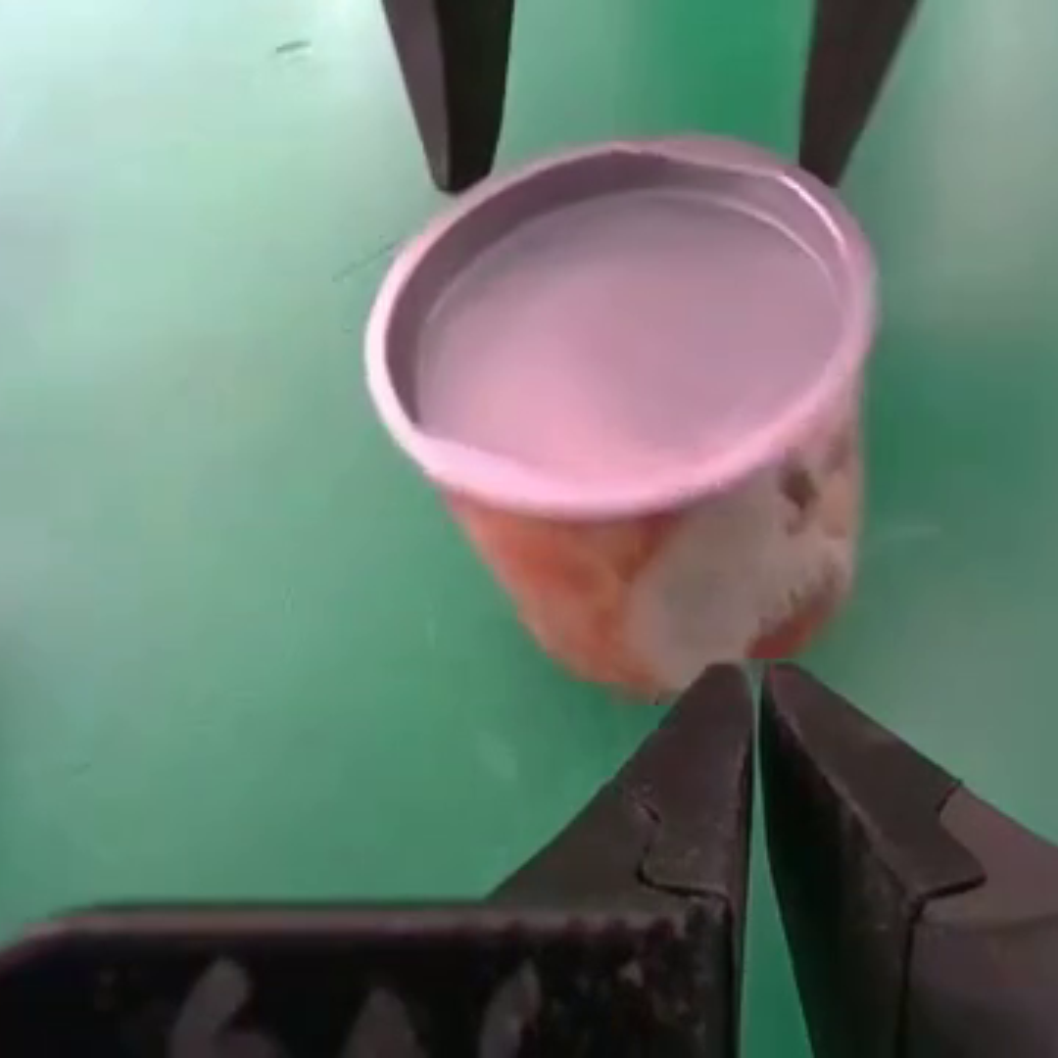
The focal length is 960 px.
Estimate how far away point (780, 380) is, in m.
0.118
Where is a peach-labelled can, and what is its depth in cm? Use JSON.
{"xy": [621, 327], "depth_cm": 12.7}
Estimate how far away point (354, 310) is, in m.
0.213
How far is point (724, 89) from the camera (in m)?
0.236
